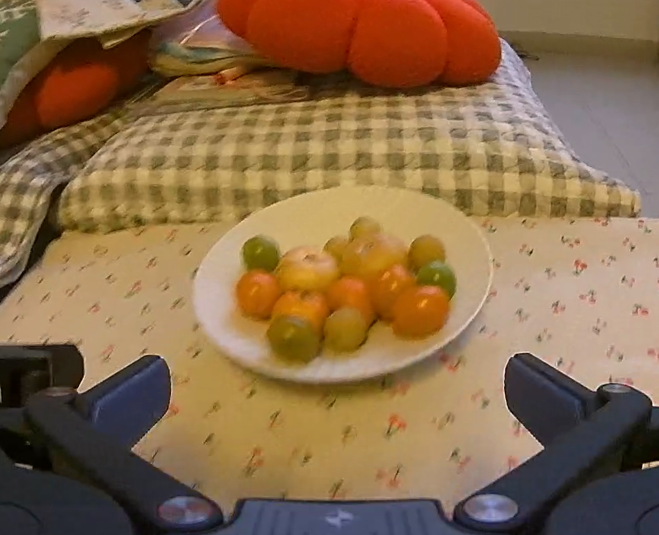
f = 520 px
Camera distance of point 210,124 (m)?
Approximately 0.550 metres.

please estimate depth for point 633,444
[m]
0.075 metres, roughly.

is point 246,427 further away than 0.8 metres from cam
No

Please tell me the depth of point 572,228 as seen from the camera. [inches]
Somewhere near 16.9 inches.

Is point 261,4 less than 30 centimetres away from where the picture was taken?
No

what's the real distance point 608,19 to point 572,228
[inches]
It comes to 84.0 inches.

